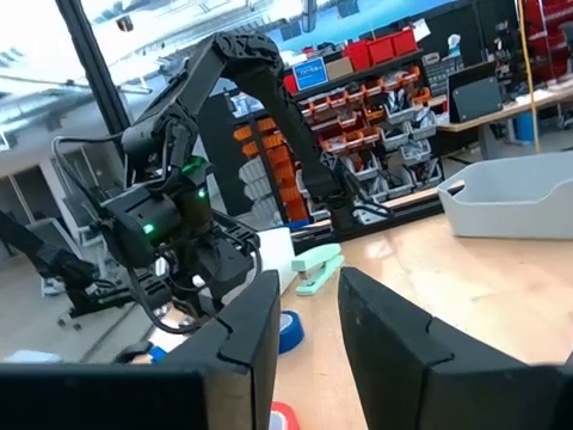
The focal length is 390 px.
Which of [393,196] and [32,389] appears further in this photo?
[393,196]

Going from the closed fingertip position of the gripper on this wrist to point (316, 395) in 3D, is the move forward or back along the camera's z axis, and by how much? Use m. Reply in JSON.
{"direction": "forward", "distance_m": 0.265}

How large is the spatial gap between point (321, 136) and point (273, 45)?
6.188 feet

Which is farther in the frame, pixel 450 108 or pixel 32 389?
pixel 450 108

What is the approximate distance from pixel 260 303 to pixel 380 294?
0.088 ft

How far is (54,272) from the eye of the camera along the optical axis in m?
0.81

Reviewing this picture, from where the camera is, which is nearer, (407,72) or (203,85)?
(203,85)

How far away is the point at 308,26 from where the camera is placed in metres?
4.58

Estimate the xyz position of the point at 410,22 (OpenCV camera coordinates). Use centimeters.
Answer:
(135.8, -212.4, 431.2)

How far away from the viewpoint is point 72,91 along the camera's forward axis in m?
4.64

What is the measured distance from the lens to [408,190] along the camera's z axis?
7.576 feet

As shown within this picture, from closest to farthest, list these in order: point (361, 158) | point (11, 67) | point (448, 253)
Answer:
point (448, 253) → point (361, 158) → point (11, 67)

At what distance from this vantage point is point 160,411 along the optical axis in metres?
0.04

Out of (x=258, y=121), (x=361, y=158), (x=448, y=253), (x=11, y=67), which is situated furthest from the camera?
(x=11, y=67)

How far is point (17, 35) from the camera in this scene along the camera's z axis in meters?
3.55

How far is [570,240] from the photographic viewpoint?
500mm

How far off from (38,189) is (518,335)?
17.585 feet

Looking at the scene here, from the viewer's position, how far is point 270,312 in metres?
0.08

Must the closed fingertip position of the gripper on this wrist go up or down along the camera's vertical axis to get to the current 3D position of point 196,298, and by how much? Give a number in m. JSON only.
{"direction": "down", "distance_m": 0.083}

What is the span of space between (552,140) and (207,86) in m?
4.26

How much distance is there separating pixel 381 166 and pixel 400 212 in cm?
170.2

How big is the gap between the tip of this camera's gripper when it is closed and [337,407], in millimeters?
291

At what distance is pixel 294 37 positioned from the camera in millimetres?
4623

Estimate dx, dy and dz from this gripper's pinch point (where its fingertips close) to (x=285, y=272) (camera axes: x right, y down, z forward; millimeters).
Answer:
(-8, 78, 539)

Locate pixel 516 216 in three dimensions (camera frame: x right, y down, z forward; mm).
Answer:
(308, 3, 530)

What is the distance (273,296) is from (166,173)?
0.35 m

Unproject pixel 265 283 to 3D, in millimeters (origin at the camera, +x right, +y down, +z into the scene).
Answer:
(-5, 17, 93)
